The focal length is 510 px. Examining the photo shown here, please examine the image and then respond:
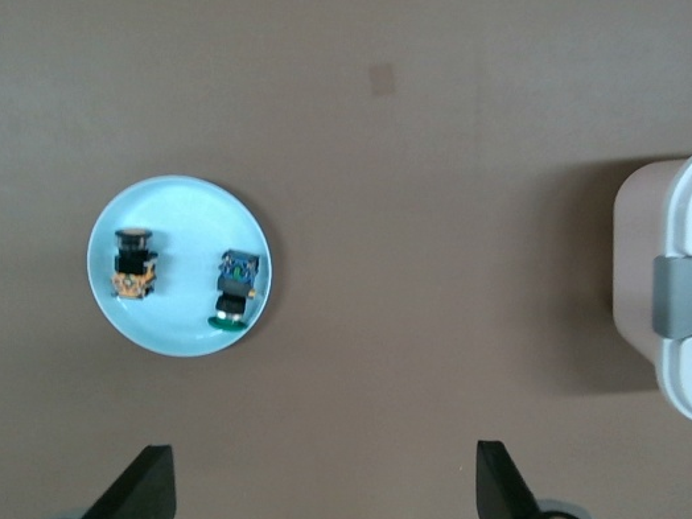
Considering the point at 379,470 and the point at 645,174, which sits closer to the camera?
the point at 645,174

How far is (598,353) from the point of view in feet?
1.799

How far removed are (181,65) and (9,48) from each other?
0.538 ft

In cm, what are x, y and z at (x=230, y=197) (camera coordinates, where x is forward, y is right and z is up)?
(50.1, -11.2, 6.1)

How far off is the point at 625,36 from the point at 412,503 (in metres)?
0.545

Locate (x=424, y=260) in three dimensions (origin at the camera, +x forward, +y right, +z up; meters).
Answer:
(0.531, 0.082, -0.001)

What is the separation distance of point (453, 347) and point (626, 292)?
17.9cm

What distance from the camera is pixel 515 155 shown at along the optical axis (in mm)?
509

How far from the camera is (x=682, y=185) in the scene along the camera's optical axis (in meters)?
0.369

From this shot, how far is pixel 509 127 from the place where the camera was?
1.652 ft

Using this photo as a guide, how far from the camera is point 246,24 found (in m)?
0.488

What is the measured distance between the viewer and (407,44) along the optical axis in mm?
490

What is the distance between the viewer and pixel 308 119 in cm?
50.5

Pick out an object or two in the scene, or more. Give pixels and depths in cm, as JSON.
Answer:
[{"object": "blue-and-green switch", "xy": [237, 287], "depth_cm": 50.7}, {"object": "orange switch", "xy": [134, 266], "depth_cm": 50.3}]

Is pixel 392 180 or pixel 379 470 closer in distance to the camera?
pixel 392 180

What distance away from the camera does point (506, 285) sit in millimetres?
535

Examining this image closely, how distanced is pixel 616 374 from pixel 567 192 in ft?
0.695

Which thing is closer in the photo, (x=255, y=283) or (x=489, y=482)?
(x=489, y=482)
